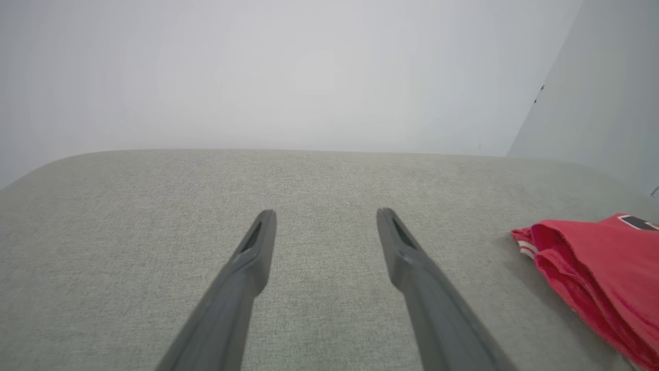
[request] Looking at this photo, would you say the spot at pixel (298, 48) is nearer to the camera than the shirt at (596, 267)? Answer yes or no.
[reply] No.
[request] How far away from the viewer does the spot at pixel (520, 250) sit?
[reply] ~10 in.
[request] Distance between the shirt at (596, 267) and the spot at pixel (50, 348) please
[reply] ~16 in.
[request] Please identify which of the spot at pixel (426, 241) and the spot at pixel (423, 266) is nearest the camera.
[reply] The spot at pixel (423, 266).
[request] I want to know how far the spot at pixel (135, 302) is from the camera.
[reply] ~7 in.
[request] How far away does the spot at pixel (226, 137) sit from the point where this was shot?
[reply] ~22 in.
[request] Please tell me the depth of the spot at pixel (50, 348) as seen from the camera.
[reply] ~6 in.
